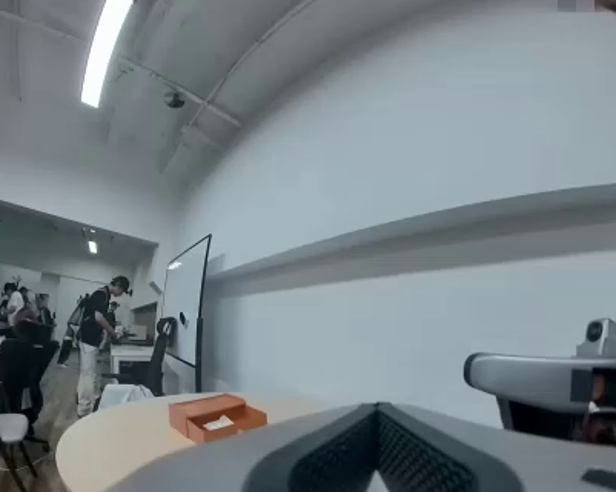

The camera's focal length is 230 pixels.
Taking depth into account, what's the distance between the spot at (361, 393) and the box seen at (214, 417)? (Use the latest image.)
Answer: Straight line: 0.584 m.
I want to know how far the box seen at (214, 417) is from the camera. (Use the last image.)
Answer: 0.676 m from the camera.
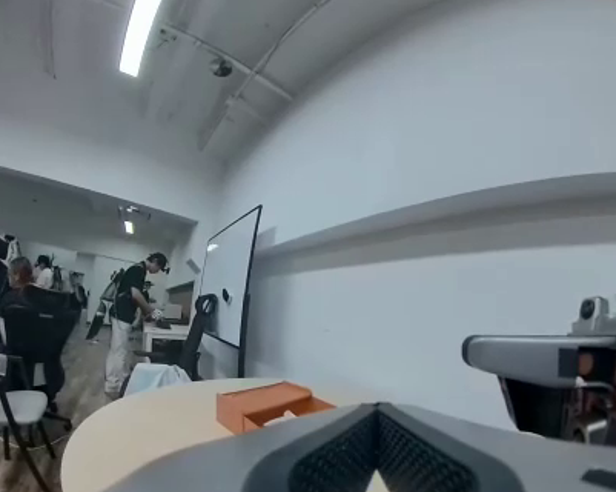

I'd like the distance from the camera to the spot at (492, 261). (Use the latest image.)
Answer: Close to 0.632 m.
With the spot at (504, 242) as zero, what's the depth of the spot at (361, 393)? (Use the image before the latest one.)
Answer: It's 0.217 m deeper.
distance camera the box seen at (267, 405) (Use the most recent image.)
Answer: That's 0.540 m.
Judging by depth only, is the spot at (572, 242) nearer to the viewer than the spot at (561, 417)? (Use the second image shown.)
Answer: no
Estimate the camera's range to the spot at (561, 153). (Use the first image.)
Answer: The spot at (561, 153) sits about 0.441 m away.
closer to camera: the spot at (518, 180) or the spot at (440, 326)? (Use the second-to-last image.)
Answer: That would be the spot at (518, 180).
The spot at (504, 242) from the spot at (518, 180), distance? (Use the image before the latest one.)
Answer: I'd say 0.218 m.
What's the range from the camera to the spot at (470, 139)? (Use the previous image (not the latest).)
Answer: Depth: 0.689 m.
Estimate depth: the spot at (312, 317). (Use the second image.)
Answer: Approximately 1.316 m.
